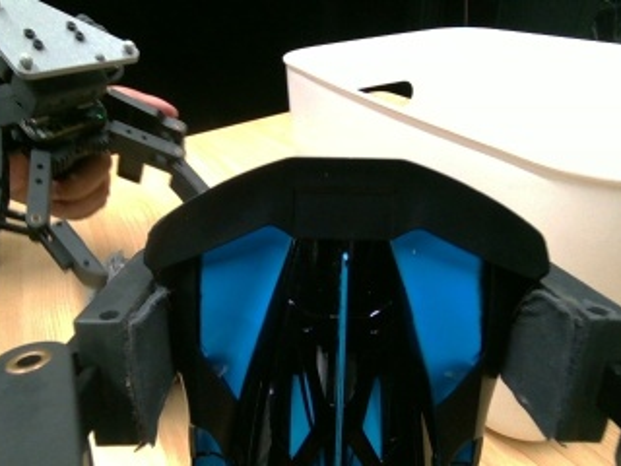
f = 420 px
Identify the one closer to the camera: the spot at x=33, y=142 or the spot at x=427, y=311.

Pretty sure it's the spot at x=427, y=311.

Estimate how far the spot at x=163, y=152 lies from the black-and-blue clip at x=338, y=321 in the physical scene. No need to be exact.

Around 227 mm.

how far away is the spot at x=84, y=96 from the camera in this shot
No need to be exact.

I'd say 227 mm.

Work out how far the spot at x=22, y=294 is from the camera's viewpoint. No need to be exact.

Looks like 319 mm.

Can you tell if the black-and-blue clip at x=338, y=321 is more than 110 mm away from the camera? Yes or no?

No

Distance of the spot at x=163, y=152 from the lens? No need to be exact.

Its depth is about 271 mm.

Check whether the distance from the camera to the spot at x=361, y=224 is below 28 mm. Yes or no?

No

